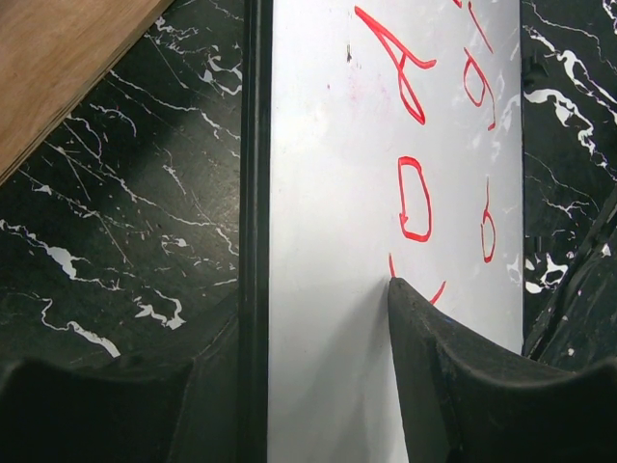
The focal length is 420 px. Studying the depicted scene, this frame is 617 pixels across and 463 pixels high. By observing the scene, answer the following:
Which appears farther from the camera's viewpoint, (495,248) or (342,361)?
(495,248)

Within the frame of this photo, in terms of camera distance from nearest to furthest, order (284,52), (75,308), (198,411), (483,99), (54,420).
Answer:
(54,420)
(198,411)
(284,52)
(483,99)
(75,308)

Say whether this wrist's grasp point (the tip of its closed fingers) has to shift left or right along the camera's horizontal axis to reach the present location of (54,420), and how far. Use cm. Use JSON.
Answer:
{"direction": "left", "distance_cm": 3.1}

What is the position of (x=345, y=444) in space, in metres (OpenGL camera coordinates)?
(0.011, -0.062, -0.120)

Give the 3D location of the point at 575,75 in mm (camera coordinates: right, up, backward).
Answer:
(241, 141, -359)

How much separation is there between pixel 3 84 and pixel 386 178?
302 millimetres

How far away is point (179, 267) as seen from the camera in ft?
1.049

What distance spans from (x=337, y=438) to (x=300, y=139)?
8.4 cm

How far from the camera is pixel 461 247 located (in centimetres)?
20.5

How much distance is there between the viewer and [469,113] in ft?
0.718

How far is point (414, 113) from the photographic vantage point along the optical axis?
0.164 m

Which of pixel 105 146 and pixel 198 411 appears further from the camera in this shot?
pixel 105 146

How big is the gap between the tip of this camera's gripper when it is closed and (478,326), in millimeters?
121

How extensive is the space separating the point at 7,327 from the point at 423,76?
0.323 meters

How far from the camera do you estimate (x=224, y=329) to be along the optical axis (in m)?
0.094

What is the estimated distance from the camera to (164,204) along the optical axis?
0.321 m

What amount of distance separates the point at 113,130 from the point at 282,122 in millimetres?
260

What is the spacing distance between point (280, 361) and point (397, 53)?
0.119 metres

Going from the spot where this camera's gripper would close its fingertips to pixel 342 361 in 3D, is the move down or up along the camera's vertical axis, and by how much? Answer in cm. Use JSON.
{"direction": "down", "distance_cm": 1.9}

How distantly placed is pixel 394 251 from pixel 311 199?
4.9 cm

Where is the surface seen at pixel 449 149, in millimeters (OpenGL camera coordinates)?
(67, 39, -193)

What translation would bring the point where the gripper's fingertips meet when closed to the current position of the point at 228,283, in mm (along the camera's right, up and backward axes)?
(-68, -20, -173)

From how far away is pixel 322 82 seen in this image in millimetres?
118

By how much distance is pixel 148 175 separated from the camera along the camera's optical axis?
321mm

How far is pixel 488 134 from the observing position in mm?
246

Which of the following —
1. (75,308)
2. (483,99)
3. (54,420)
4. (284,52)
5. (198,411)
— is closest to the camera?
(54,420)

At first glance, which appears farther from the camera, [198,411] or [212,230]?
[212,230]
